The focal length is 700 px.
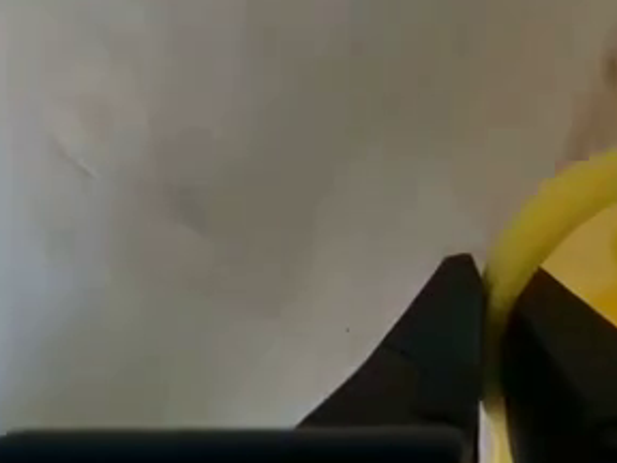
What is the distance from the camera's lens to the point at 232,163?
16.7cm

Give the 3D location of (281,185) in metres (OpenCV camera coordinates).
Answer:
(-0.006, -0.011, 0.167)

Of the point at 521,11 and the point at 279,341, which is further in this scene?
the point at 279,341

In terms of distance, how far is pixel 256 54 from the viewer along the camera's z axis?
0.16m

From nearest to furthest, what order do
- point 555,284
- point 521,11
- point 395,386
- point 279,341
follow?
point 395,386 → point 555,284 → point 521,11 → point 279,341

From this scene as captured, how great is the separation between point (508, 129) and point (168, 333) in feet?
0.33

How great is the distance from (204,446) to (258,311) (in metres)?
0.14

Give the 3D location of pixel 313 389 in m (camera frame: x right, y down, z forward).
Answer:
(0.002, 0.041, 0.188)

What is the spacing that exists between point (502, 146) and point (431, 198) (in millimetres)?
21

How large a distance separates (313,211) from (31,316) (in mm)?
79

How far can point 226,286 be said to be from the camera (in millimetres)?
180

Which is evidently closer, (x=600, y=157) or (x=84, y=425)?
(x=600, y=157)

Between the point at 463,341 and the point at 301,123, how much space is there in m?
0.10

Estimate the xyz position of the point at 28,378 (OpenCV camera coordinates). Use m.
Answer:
(-0.072, 0.038, 0.200)

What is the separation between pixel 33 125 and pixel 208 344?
68 mm

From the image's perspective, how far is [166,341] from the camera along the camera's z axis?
0.620 ft

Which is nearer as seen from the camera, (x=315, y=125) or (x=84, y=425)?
(x=315, y=125)

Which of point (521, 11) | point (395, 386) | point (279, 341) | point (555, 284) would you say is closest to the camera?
point (395, 386)

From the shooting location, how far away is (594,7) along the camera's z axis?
13.9 centimetres

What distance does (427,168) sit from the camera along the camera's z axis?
160 millimetres

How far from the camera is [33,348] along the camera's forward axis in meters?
0.20

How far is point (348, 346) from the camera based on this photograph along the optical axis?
0.597ft

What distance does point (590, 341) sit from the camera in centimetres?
7.2
